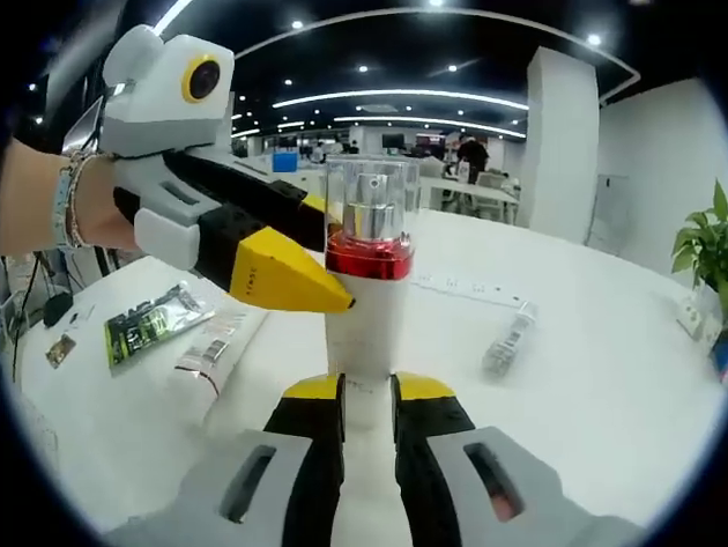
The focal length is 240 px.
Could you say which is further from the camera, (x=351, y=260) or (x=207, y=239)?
(x=351, y=260)

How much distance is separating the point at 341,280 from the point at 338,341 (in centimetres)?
3.2

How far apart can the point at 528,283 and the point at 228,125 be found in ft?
17.979

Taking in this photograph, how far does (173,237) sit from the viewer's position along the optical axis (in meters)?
0.063

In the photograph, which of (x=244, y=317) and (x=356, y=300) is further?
(x=244, y=317)

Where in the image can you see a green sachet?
(145, 325)

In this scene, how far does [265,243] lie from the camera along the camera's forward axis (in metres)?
0.079

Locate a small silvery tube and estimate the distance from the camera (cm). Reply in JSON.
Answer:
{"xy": [507, 338], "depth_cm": 19.6}

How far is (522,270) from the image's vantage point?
0.422m

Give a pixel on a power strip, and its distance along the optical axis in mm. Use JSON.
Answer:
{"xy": [462, 286], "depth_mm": 355}

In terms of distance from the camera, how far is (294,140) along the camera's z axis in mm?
4795

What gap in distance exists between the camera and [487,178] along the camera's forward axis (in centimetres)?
280.4

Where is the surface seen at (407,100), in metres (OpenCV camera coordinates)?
(0.886, -3.605, 4.104)

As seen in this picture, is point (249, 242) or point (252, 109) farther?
point (252, 109)

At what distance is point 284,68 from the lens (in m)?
3.010

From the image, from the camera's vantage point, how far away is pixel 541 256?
1.687 feet

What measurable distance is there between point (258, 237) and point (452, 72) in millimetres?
4309

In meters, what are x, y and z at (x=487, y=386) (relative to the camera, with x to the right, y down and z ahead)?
(0.111, 0.104, 0.185)

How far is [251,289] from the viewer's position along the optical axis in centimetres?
8.0

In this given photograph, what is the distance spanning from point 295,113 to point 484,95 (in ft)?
13.086

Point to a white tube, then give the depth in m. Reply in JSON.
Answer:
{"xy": [220, 349], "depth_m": 0.173}
